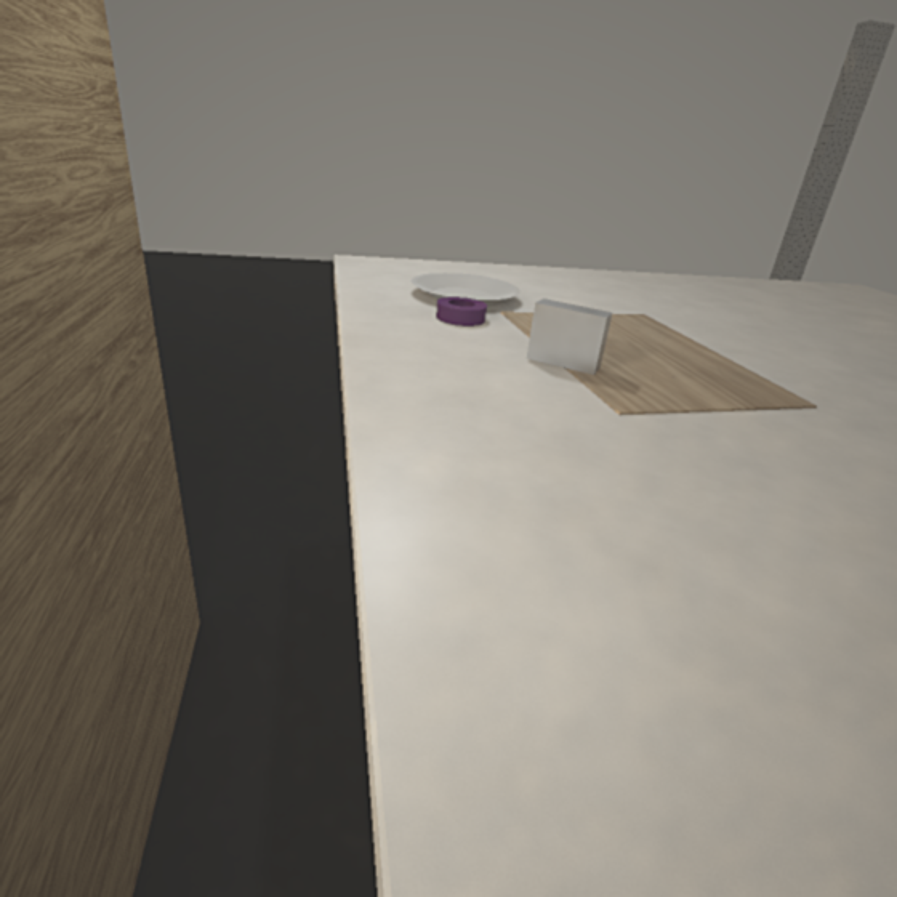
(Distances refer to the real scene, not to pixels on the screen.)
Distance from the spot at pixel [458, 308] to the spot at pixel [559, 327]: 0.15m
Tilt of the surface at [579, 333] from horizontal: 90°
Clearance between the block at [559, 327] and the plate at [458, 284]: 0.15m
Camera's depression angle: 28°
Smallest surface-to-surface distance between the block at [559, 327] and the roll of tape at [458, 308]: 0.10m
